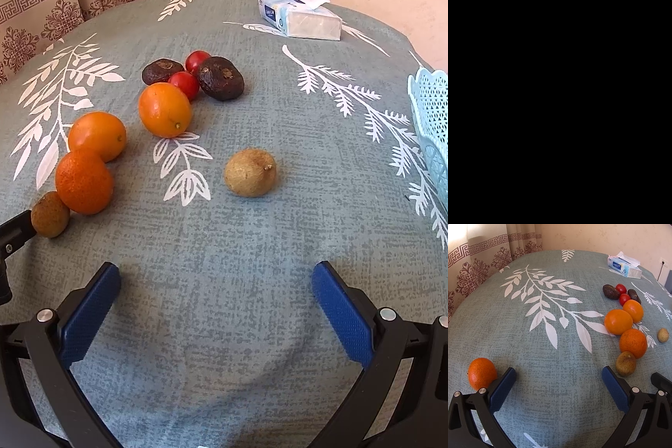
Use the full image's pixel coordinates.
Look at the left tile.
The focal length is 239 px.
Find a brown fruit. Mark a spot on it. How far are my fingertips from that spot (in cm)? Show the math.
Where the fingertips would meet: at (214, 264), depth ≈ 12.9 cm
Brown fruit: at (249, 172), depth ≈ 11.9 cm
Ahead = object depth − fingertip depth = 11.9 − 12.9 = -1.0 cm
Right of the fingertips ≈ 1.8 cm
Down from the fingertips ≈ -5.0 cm
Distance = √(ahead² + right² + down²) = √((-1.0)² + 1.8² + (-5.0)²) = 5.4 cm
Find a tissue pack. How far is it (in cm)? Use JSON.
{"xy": [300, 16], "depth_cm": 23.5}
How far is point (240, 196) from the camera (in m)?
0.136
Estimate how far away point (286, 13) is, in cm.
23.3
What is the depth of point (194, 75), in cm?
18.0
